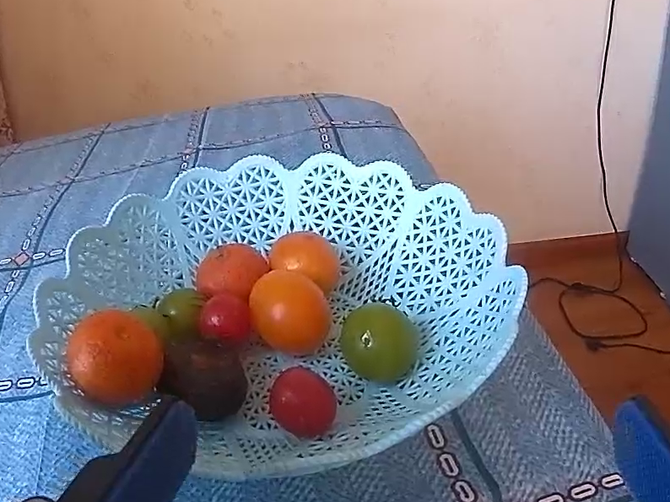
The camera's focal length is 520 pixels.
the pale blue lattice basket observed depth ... 28.1 cm
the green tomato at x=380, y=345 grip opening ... 3.3 cm
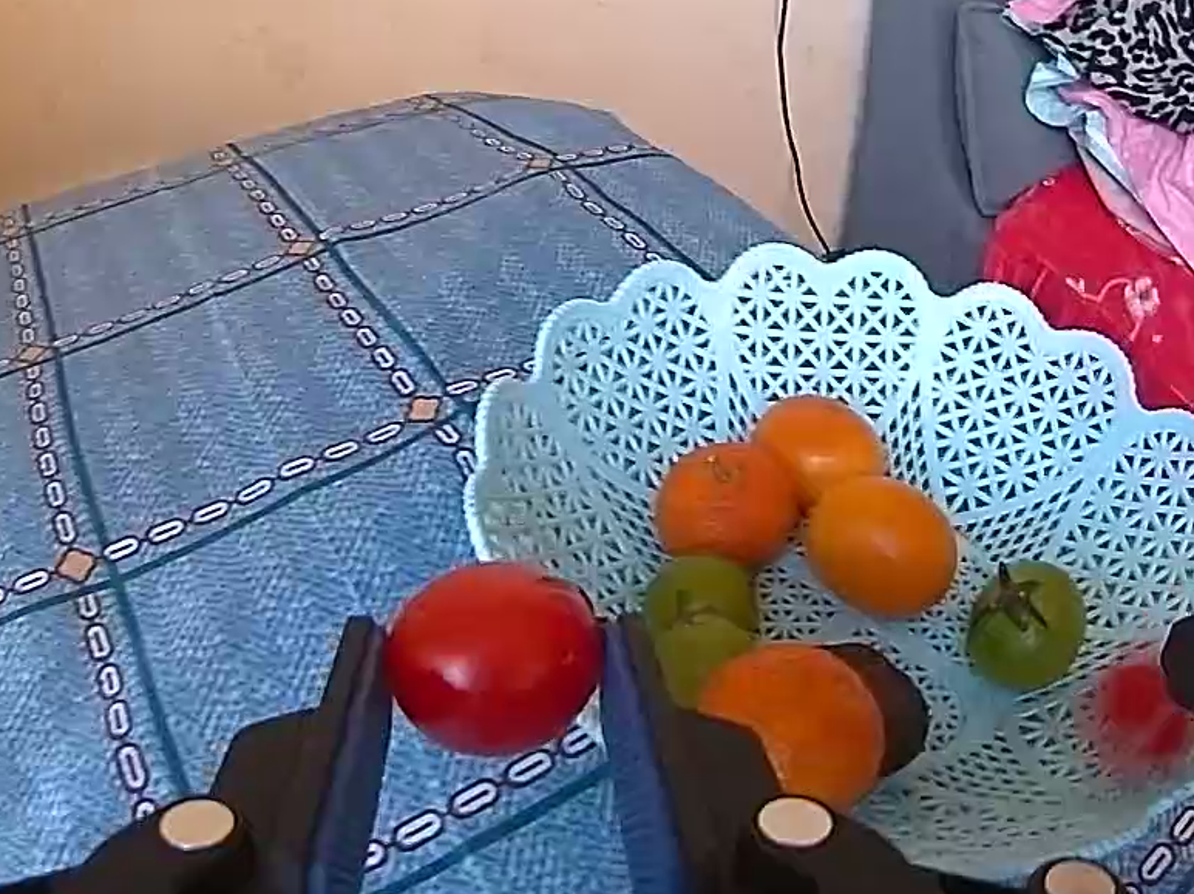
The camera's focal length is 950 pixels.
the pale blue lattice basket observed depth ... 27.7 cm
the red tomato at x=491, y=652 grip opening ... 2.7 cm
